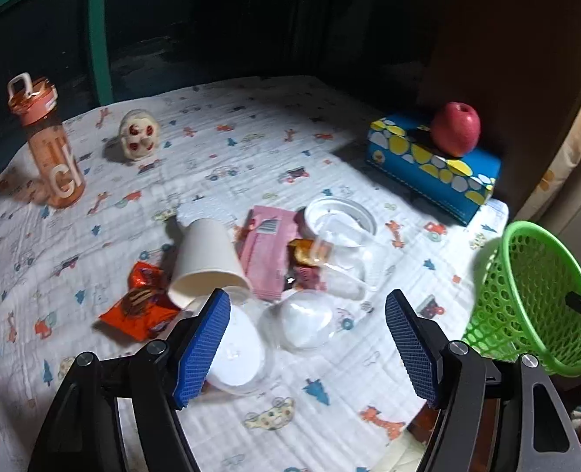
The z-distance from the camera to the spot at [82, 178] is 35 cm.
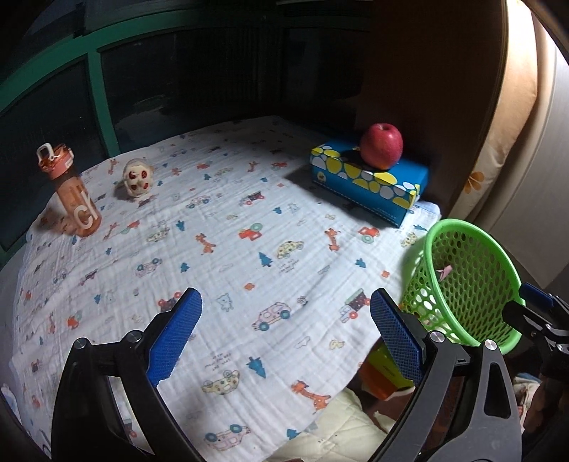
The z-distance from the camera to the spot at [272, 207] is 42 cm.
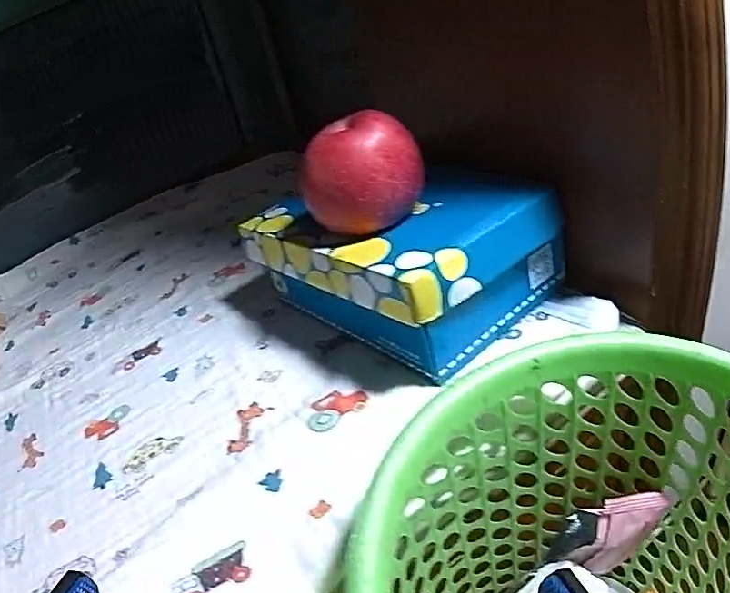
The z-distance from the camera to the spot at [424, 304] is 33 cm.
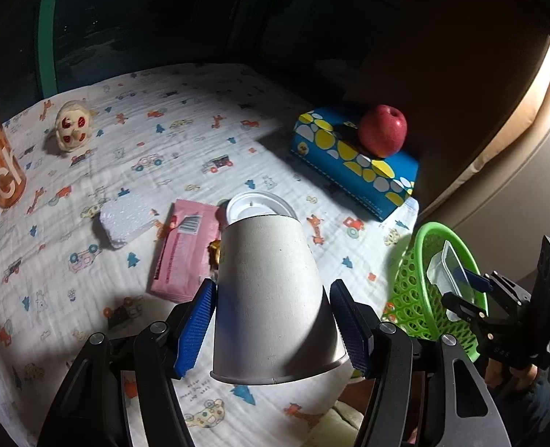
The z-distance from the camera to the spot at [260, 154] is 38 cm.
